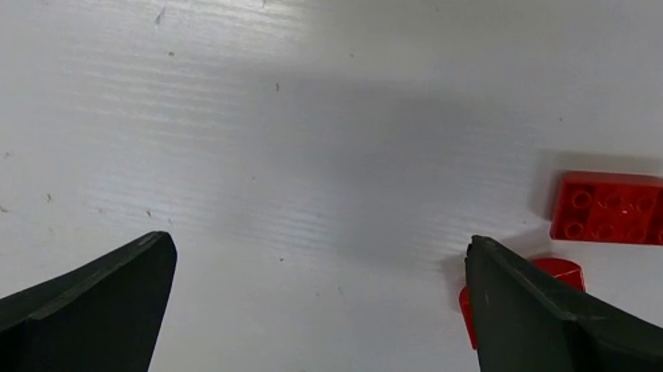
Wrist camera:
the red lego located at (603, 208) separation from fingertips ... 17.6 cm
